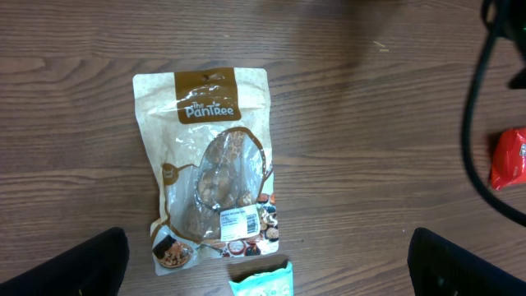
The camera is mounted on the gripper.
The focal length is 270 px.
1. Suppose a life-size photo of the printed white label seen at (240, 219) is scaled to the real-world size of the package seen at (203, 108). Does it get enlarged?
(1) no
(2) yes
2
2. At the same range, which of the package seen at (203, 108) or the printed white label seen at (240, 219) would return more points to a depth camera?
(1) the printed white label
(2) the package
2
